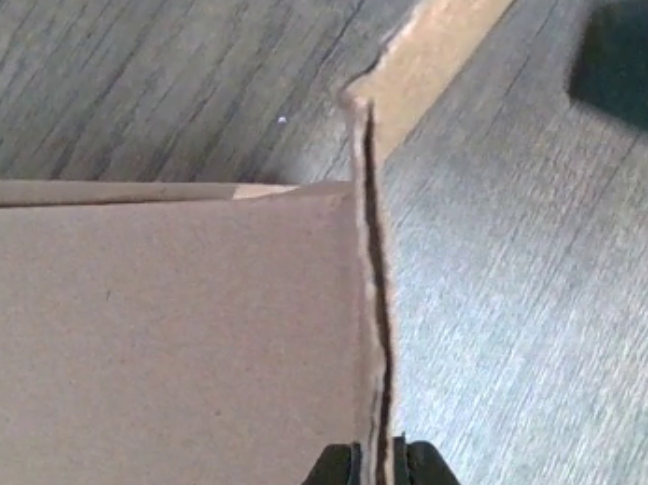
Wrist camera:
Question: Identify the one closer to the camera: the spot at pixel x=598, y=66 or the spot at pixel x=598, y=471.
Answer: spot at pixel x=598, y=66

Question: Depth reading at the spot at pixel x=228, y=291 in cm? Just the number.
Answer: 13.7

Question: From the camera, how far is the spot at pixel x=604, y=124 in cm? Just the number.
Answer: 26.8

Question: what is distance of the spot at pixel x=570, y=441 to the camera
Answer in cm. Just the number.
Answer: 26.8

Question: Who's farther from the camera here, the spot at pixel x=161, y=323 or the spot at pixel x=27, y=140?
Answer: spot at pixel x=27, y=140

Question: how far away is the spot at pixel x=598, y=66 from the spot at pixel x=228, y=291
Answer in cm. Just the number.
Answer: 8.0

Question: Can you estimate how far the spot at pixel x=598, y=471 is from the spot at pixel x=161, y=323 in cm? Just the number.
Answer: 20.2

